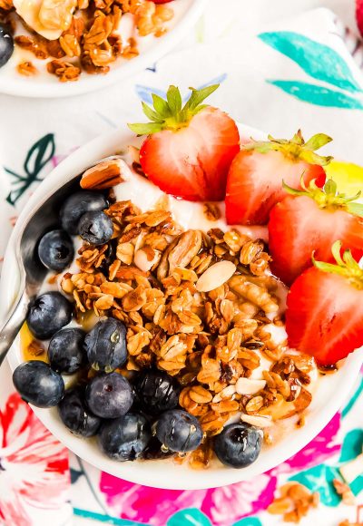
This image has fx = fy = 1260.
depth from camera for the strawberry at (188, 145)
Report lengths in cm. Roughly is fine.
about 40 centimeters
Camera-to-blueberry at (125, 437) range? Report lengths in cm. Roughly is fine.
about 39 centimeters
will need to grip the strawberry at (188, 145), how wide is it
Report lengths in cm. Roughly is fine.
about 3 centimeters
I'd like to know the distance between the strawberry at (188, 145) and the blueberry at (125, 437). Report lengths in cm. Roughly is fine.
about 9 centimeters
